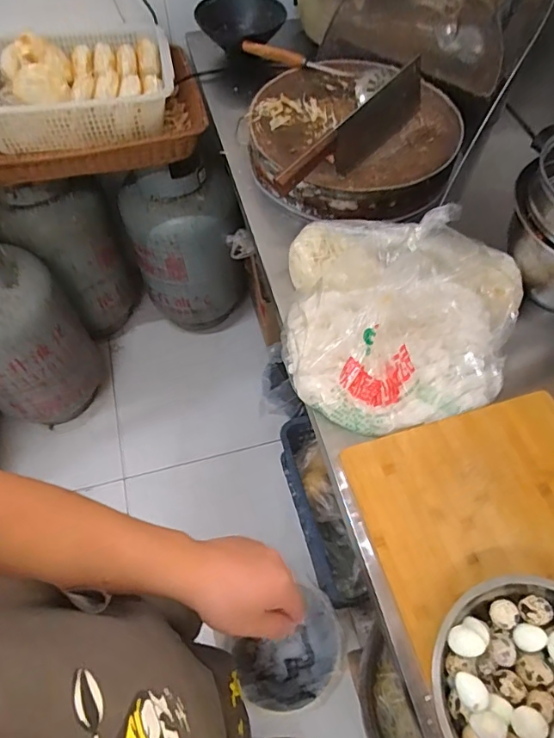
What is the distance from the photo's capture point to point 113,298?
4.708 feet

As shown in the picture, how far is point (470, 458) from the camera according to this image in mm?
591

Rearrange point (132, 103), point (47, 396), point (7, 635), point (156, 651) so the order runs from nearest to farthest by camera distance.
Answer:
1. point (7, 635)
2. point (156, 651)
3. point (132, 103)
4. point (47, 396)

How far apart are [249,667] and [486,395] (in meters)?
0.82

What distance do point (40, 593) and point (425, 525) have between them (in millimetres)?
401

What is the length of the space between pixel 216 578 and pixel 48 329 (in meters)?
0.86

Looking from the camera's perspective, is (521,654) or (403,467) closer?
(521,654)

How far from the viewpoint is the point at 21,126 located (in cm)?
91.8

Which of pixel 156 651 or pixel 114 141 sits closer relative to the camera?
pixel 156 651

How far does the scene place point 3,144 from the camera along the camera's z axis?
0.94m

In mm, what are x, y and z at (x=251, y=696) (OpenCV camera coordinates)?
(-48, 622, 935)

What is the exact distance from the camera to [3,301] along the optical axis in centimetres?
102.4

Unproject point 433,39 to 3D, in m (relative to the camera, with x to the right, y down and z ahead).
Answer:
(0.297, -0.624, 0.930)

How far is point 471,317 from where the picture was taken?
2.191 feet

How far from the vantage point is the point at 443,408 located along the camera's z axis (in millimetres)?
631

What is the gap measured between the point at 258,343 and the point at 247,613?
1.18 m

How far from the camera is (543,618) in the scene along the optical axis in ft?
1.51

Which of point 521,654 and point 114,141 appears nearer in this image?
point 521,654

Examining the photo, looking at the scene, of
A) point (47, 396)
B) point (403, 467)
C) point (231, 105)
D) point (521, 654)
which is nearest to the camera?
point (521, 654)

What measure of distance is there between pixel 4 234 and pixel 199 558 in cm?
107.0

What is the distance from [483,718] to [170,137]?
1011 millimetres

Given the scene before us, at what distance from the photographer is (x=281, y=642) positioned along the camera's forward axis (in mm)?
1132

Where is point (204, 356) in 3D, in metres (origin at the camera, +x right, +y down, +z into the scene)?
(-0.230, -0.040, 1.559)
